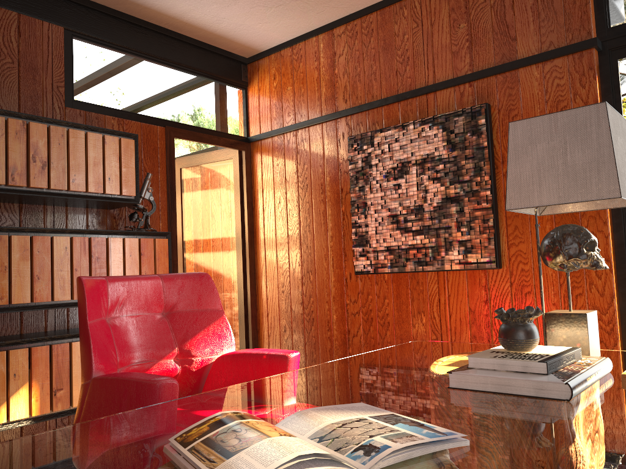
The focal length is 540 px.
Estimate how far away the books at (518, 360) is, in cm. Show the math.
Endpoints: (469, 355), (576, 361)
True size ≈ 27.2 cm
Size in pixels = sqrt((576 - 469)^2 + (361 - 355)^2) = 107 px
Depth = focal length * true size / size in pixels = 540 * 27.2 / 107 = 137.3 cm
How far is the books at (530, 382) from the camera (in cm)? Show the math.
Endpoints: (449, 384), (611, 371)
True size ≈ 40.9 cm
Size in pixels = sqrt((611 - 449)^2 + (384 - 371)^2) = 163 px
Depth = focal length * true size / size in pixels = 540 * 40.9 / 163 = 135.5 cm
